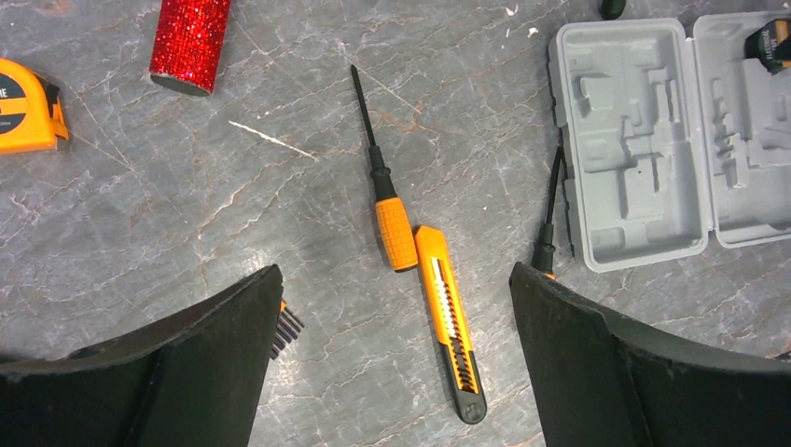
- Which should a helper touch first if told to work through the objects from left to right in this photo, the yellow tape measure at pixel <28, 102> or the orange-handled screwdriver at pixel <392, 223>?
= the yellow tape measure
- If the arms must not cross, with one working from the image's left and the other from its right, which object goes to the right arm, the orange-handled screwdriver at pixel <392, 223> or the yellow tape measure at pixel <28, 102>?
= the orange-handled screwdriver
